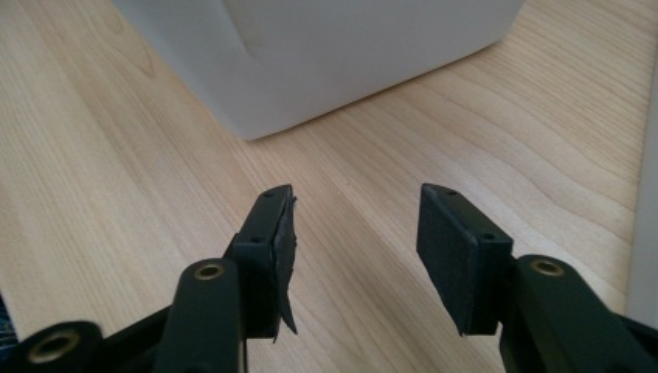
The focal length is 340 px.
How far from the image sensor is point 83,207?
17.8 centimetres

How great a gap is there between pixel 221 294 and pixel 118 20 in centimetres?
24.3

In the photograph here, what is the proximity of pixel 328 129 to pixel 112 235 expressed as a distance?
12.2cm

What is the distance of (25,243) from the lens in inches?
6.89

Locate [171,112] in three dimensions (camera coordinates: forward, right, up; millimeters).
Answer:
(191, -89, 42)

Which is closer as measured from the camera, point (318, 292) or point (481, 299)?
point (481, 299)

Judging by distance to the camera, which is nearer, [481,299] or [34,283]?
[481,299]

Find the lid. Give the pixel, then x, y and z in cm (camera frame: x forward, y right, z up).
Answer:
[649, 193], at (14.3, 13.6, -0.3)

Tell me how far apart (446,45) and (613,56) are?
0.087m

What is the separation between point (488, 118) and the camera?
0.164 metres

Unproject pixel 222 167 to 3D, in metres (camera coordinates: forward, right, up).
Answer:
(0.175, -0.055, 0.010)

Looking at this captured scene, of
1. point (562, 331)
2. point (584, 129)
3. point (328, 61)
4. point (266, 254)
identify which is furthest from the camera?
point (584, 129)

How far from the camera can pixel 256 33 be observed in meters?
0.110

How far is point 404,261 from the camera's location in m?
0.147

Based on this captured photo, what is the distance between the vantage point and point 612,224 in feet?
0.461

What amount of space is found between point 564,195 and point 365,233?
8.9 centimetres

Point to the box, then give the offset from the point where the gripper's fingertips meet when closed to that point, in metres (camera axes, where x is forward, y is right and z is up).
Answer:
(349,53), offset (0.024, 0.000, 0.060)

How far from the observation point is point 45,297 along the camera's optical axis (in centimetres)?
16.3

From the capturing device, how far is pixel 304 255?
0.153 metres
